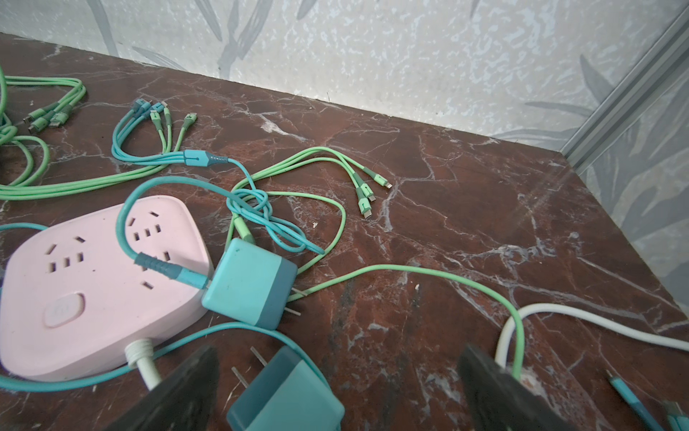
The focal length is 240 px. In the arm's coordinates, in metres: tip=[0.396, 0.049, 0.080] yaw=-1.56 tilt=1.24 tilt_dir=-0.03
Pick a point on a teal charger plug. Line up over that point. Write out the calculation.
Teal charger plug: at (288, 400)
Where the gripper would land: (323, 384)
Error right in the picture ~ -0.017 m
Error up in the picture ~ -0.007 m
Picture right, in the arm's axes = (cos(yaw), sin(yaw)) = (cos(-1.56), sin(-1.56)) = (0.011, -1.000)
Picture up, in the arm's axes = (-sin(yaw), cos(yaw)) = (1.000, 0.011)
Move = error right * picture right + error up * picture up = -0.017 * (0.011, -1.000) + (-0.007) * (1.000, 0.011) = (-0.007, 0.017) m
Goal = tip + move = (0.396, 0.049) + (-0.007, 0.017) = (0.389, 0.066) m
Distance to move = sqrt((-0.007)**2 + 0.017**2) = 0.018 m
Already lined up (within 0.02 m)? 0.018 < 0.02, so yes
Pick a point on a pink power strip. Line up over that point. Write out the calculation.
Pink power strip: at (82, 301)
Where the gripper would land: (323, 384)
Error right in the picture ~ -0.136 m
Error up in the picture ~ 0.034 m
Picture right, in the arm's axes = (cos(yaw), sin(yaw)) = (cos(-1.56), sin(-1.56)) = (0.011, -1.000)
Picture up, in the arm's axes = (-sin(yaw), cos(yaw)) = (1.000, 0.011)
Move = error right * picture right + error up * picture up = -0.136 * (0.011, -1.000) + 0.034 * (1.000, 0.011) = (0.033, 0.136) m
Goal = tip + move = (0.396, 0.049) + (0.033, 0.136) = (0.429, 0.185) m
Distance to move = sqrt(0.033**2 + 0.136**2) = 0.140 m
Already lined up (within 0.02 m)? 0.140 >= 0.02, so no
